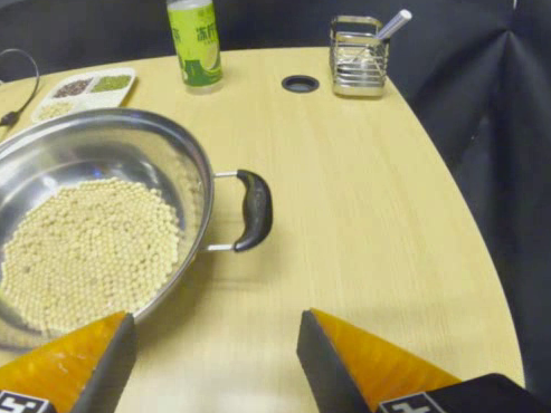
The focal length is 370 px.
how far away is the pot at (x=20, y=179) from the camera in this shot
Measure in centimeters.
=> Close to 30.9 centimeters.
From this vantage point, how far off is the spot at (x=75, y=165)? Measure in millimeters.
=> Depth: 337 millimeters.
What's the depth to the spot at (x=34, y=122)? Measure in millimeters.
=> Somewhere near 429 millimeters.
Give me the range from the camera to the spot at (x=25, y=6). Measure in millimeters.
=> That's 496 millimeters.
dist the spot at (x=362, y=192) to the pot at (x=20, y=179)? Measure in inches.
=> roughly 14.1 inches
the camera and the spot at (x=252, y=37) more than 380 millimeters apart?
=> yes
